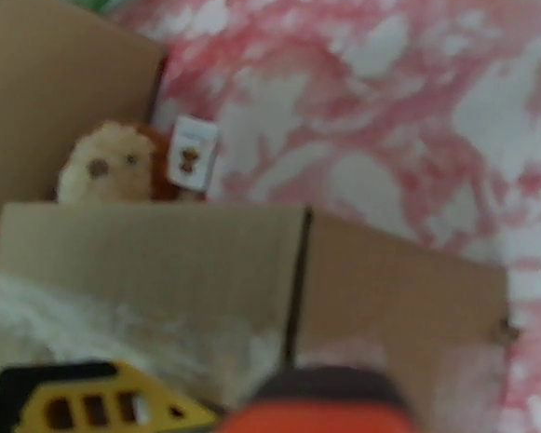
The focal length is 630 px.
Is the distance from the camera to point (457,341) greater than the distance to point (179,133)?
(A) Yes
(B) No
B
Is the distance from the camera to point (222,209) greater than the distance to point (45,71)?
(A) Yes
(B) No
B
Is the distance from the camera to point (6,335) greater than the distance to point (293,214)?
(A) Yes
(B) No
A
